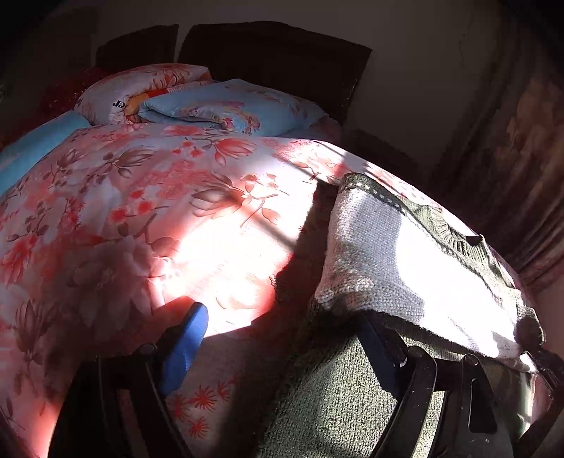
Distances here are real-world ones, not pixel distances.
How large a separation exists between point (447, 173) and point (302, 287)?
1.395m

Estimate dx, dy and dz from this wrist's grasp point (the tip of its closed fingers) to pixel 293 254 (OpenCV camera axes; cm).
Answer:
(1.1, -2.7, 3.6)

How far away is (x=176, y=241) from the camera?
0.475 ft

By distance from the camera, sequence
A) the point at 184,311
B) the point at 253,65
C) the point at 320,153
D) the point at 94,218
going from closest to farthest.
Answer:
the point at 184,311 → the point at 94,218 → the point at 320,153 → the point at 253,65

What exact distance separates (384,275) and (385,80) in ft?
5.043

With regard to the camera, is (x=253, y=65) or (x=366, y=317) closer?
(x=366, y=317)

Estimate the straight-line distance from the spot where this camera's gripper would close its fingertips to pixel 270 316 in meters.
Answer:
0.012

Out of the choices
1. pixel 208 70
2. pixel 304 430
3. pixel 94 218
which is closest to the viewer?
pixel 304 430

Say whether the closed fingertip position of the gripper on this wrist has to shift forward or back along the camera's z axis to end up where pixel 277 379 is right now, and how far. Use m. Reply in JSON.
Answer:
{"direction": "back", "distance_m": 0.024}

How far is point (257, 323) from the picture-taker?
0.126 meters

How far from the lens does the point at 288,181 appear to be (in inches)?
9.00

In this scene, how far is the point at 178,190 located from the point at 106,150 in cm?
16.6

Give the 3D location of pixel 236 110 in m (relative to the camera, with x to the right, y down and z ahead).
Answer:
(-0.134, -0.411, 0.561)

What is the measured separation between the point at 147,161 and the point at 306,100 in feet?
3.854

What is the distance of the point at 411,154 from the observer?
1242 mm

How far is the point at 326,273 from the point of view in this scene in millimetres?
128

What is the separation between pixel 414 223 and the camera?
0.189m

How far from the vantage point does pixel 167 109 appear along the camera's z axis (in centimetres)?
55.7

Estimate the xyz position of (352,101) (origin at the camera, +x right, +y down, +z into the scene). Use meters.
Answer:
(0.496, -0.986, 1.193)

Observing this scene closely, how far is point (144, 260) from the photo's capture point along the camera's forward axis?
128 millimetres

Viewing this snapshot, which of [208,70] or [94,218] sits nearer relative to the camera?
[94,218]

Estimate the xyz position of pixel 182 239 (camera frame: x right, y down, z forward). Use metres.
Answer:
(-0.071, -0.004, 0.147)

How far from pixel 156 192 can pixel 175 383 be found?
6.39 inches

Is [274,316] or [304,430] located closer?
[304,430]

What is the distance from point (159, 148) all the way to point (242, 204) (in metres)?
0.145

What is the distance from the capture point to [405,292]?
0.122 metres

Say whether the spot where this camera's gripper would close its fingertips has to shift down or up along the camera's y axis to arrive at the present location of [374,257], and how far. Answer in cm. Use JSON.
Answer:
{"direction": "up", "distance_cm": 2.7}
